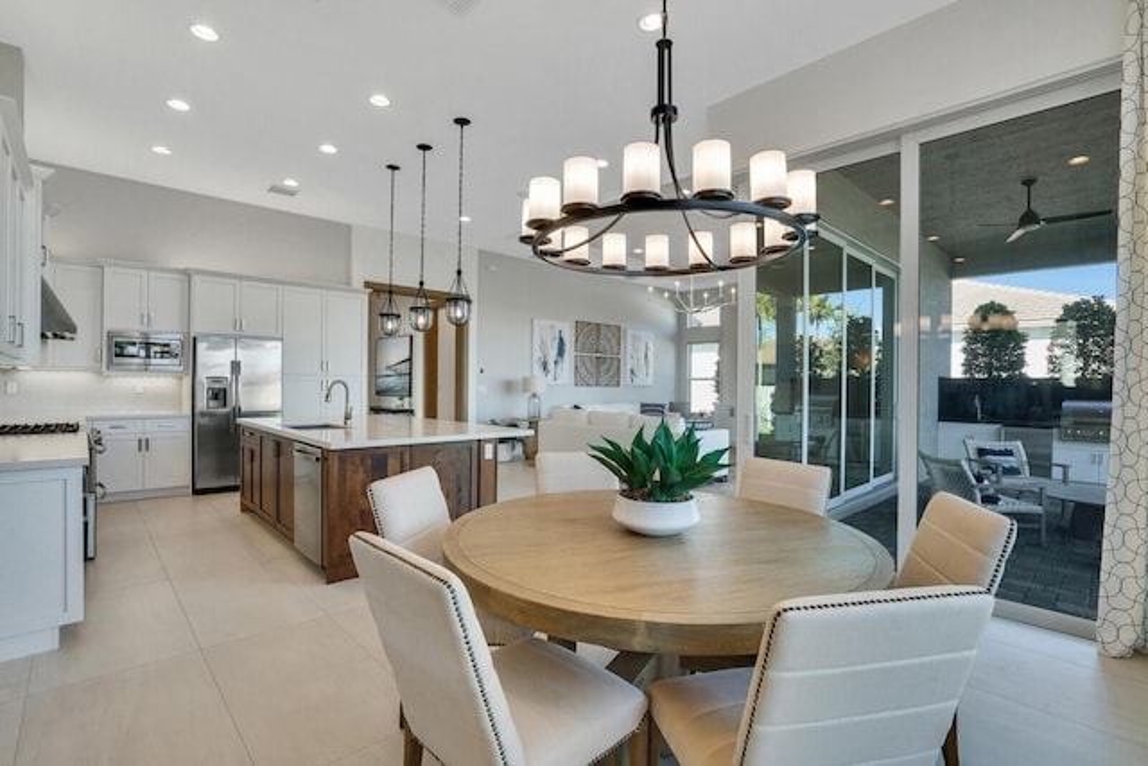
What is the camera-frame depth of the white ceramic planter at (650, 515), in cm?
168.9
